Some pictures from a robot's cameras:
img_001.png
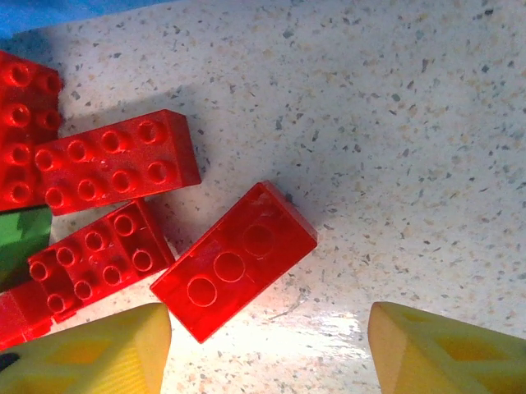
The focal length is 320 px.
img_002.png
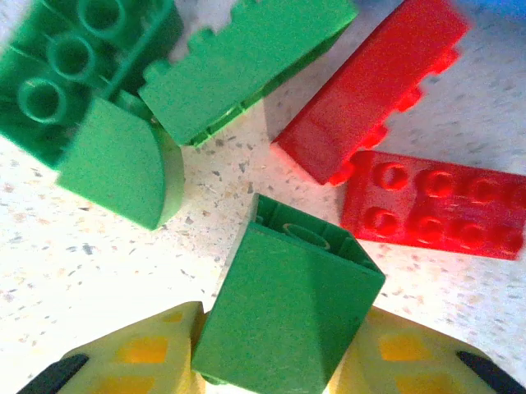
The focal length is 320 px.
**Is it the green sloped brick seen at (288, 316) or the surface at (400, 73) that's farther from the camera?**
The surface at (400, 73)

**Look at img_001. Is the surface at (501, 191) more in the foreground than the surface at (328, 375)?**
Yes

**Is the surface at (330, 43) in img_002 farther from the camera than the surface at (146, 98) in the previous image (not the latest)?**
No

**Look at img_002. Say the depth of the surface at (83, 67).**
Roughly 10.1 cm

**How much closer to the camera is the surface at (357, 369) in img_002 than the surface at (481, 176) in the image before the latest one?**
6.6 cm

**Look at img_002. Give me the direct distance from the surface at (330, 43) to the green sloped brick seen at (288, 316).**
Roughly 8.5 cm

